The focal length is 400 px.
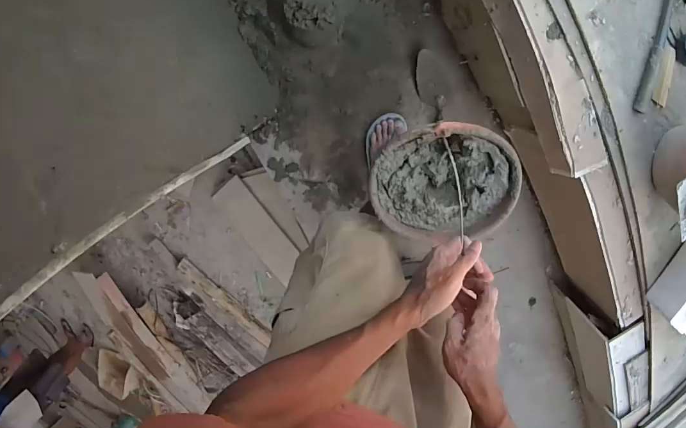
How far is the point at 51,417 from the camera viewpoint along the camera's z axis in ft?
8.093

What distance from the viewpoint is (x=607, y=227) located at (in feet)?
2.267

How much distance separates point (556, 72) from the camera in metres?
0.585

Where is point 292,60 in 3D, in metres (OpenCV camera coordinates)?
(-0.141, -0.418, 1.015)

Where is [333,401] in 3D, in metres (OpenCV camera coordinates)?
(-0.012, 0.216, 0.418)

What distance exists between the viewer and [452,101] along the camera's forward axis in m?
0.984

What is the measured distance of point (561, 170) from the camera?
68.6 cm

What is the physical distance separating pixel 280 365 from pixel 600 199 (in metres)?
0.670

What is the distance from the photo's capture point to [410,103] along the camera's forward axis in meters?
1.004

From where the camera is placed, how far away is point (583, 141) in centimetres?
62.1

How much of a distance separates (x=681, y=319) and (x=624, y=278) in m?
0.179

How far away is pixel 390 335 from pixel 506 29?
1.832 feet

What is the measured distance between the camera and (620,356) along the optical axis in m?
0.796

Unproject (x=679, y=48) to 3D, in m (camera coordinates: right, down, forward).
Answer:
(0.634, -0.300, 0.487)

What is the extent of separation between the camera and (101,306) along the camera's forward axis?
1589mm
